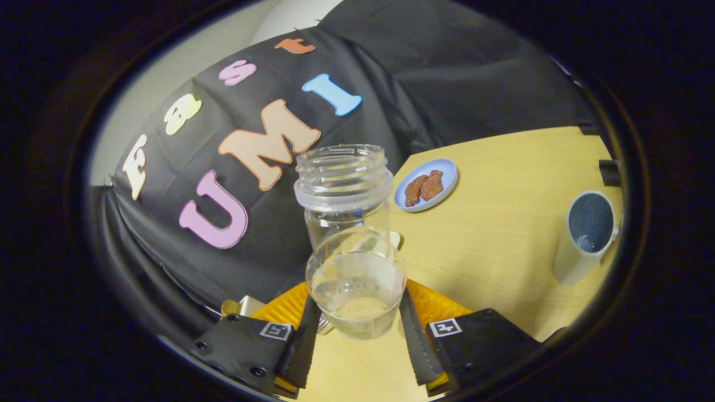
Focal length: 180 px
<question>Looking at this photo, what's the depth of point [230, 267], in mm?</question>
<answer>550 mm</answer>
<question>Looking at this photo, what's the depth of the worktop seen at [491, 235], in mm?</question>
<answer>278 mm</answer>
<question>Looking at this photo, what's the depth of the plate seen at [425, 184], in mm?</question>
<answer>520 mm</answer>
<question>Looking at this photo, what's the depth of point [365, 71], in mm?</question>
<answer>803 mm</answer>
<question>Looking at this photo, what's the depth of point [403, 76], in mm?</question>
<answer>834 mm</answer>
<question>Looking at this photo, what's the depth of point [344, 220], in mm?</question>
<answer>80 mm</answer>
